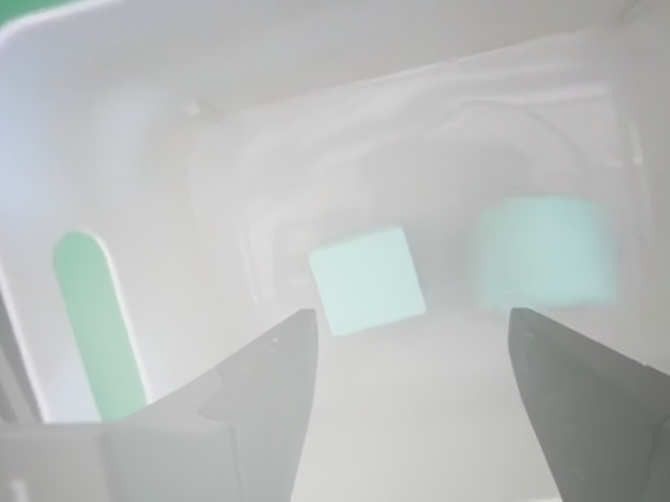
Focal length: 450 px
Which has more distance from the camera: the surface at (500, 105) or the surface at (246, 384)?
The surface at (500, 105).

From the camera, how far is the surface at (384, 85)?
About 16 cm.

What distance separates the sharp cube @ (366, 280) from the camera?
About 14 cm.

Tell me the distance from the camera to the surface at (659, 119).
About 14 cm.

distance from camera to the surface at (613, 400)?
About 6 cm.

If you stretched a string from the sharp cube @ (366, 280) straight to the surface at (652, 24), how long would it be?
About 13 cm.

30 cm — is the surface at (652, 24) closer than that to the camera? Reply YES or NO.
YES.

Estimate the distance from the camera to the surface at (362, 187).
About 16 cm.

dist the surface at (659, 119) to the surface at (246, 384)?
About 16 cm.

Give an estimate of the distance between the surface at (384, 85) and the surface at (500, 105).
About 4 cm.

